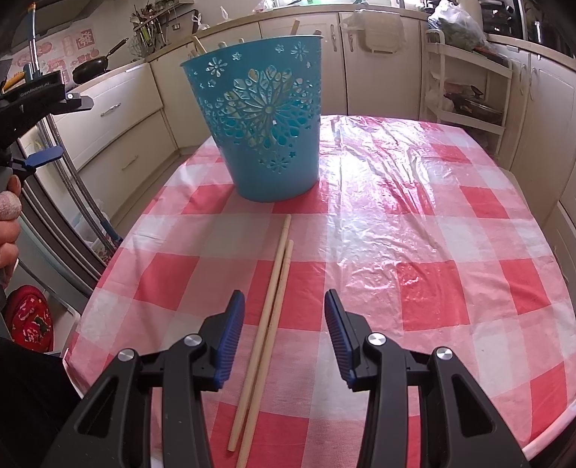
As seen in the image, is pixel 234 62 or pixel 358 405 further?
pixel 234 62

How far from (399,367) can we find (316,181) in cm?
21.5

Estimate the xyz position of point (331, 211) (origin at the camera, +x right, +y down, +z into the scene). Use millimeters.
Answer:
(41, -21, 214)

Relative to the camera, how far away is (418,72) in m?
0.731

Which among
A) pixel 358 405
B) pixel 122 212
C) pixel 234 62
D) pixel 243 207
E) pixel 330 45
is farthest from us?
pixel 122 212

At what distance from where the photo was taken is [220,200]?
0.825 ft

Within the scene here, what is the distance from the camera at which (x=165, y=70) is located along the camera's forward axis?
940 millimetres

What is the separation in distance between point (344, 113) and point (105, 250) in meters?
1.177

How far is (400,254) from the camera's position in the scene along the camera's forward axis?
168 millimetres

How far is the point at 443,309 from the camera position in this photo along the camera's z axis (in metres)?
0.128

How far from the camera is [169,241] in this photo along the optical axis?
8.49 inches

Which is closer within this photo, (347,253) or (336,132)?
(347,253)

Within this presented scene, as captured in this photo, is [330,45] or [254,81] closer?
[254,81]

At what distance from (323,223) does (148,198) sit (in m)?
1.254

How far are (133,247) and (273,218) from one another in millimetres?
161

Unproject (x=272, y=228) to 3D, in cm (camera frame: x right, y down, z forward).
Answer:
(-1.4, -0.5, 20.9)

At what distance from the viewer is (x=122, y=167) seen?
0.964m

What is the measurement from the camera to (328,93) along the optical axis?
0.948 metres

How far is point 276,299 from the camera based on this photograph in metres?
0.158

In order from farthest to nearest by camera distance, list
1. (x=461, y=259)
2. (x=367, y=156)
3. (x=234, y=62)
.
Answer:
(x=367, y=156)
(x=461, y=259)
(x=234, y=62)

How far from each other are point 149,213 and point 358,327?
273 mm

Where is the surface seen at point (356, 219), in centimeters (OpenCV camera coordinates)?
(6.2, -1.3, 20.2)

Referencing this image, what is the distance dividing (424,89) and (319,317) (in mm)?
1143
